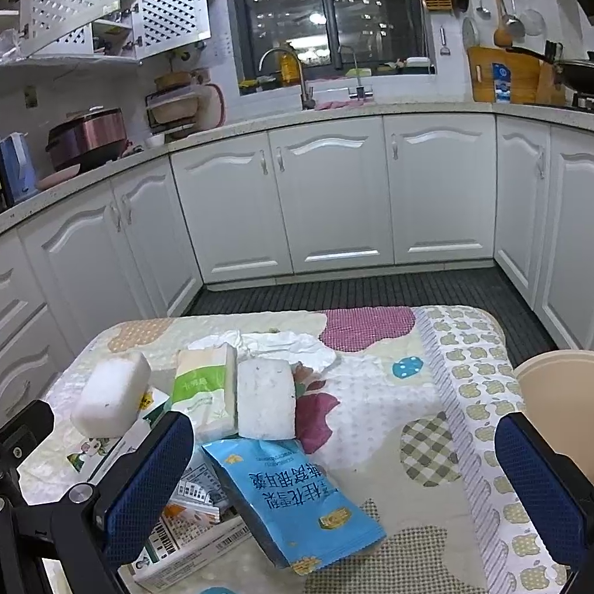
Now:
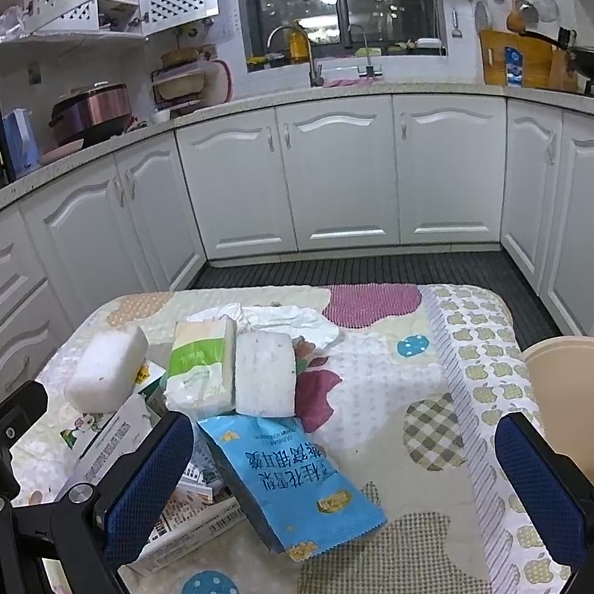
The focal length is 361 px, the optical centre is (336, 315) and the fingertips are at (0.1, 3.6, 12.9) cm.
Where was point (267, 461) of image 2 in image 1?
[270, 482]
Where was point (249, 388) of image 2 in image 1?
[251, 412]
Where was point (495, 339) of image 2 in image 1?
[487, 357]
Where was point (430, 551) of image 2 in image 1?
[429, 562]
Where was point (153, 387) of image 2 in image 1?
[158, 412]
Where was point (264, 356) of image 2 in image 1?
[264, 382]
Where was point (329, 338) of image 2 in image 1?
[326, 362]
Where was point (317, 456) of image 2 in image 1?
[317, 476]
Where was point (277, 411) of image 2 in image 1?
[278, 434]
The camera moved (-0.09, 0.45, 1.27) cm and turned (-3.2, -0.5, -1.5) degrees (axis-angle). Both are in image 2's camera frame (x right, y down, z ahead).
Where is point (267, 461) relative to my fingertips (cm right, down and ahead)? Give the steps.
In image 1: (270, 482)
Lens distortion: too large to triangulate
Estimated depth ≈ 21.4 cm
Right of the camera ≈ -4.4 cm
Down from the camera ≈ 9.3 cm
From the fingertips = (right, down, depth) - fingertips = (-4.4, 9.3, 21.4) - (0.1, 3.6, 12.9) = (-4.5, 5.7, 8.5) cm
Between the fingers? no
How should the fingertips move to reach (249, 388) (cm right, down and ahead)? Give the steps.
In image 1: (251, 412)
Lens distortion: small
Without the rotation = (251, 412) rotated by (3.2, 0.5, 1.5) degrees = (253, 388)
Parallax in x = 253 - 249 = 4 px, too small to triangulate
Estimated depth ≈ 24.2 cm
Right of the camera ≈ -6.0 cm
Down from the camera ≈ 5.0 cm
From the fingertips = (right, down, depth) - fingertips = (-6.0, 5.0, 24.2) - (0.1, 3.6, 12.9) = (-6.1, 1.4, 11.3) cm
Between the fingers? no
